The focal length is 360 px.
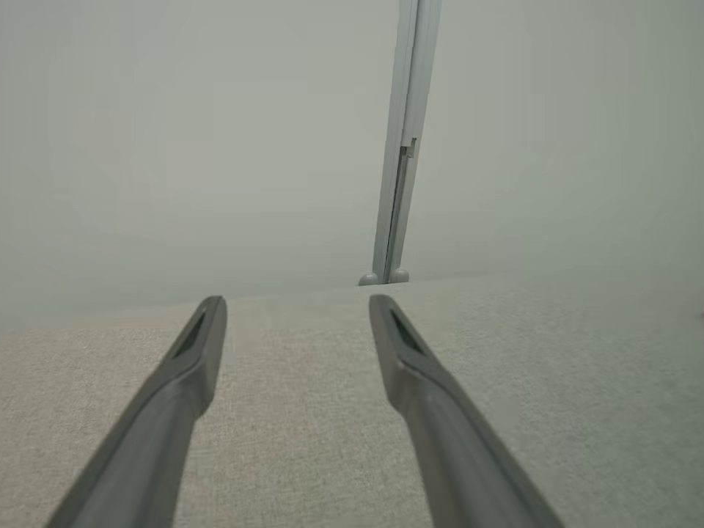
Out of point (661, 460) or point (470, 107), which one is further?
point (470, 107)

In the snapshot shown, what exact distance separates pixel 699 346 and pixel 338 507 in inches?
14.86

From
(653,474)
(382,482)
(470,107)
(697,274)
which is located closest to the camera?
(382,482)

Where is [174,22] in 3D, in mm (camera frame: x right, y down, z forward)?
(-251, -346, 478)

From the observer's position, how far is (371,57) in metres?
0.59

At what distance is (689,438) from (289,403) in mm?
264

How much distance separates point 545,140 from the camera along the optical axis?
0.76 metres

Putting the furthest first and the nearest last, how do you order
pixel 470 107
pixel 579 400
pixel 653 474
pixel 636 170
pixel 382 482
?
pixel 636 170 → pixel 470 107 → pixel 579 400 → pixel 653 474 → pixel 382 482

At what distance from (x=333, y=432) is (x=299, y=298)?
0.604 feet

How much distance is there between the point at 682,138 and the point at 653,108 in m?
0.13

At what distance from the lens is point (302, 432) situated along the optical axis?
0.755 ft

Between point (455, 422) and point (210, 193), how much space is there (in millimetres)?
607

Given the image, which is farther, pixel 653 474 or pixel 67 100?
pixel 67 100

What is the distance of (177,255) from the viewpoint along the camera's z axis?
62.4 centimetres

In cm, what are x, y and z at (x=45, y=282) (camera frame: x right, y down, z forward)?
(-52.9, 3.4, 56.7)

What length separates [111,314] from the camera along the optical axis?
0.36 meters

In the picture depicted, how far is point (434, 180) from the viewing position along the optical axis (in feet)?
2.40

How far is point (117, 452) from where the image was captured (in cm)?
5.6

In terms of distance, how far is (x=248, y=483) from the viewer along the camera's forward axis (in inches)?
7.73

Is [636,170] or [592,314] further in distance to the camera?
[636,170]

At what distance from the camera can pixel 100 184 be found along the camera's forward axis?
534mm

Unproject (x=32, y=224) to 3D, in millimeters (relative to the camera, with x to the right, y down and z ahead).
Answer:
(-515, -63, 523)

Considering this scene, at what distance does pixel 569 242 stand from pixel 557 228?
58 millimetres
